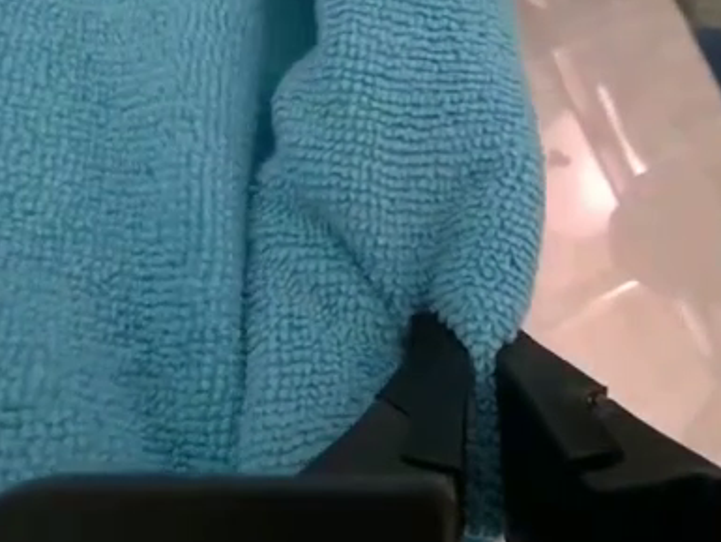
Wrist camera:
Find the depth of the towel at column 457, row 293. Around 3.9 inches.
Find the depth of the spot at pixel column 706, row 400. Around 6.5 inches.
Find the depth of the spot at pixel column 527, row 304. Around 3.9 inches.
